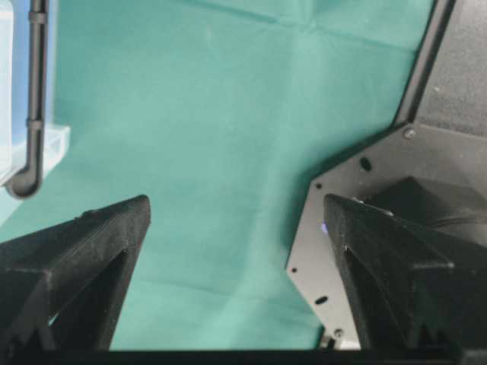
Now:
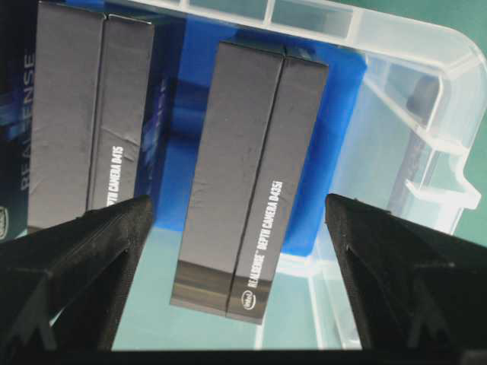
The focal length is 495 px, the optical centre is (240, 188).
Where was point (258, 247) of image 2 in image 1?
out of view
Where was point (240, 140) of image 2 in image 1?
out of view
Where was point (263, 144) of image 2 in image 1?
out of view
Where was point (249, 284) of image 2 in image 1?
out of view
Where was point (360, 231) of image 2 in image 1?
on the gripper
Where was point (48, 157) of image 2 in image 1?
out of view
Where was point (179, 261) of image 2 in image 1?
out of view
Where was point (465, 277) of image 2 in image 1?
on the gripper
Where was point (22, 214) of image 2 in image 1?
out of view
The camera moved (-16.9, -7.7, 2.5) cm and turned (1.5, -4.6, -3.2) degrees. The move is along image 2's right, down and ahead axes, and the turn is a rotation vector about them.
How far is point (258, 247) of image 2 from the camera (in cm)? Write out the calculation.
Same point in image 1: out of view, so can't triangulate
Estimated depth: about 26.3 cm
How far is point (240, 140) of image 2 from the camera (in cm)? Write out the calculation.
Same point in image 1: out of view, so can't triangulate
Estimated depth: about 24.6 cm
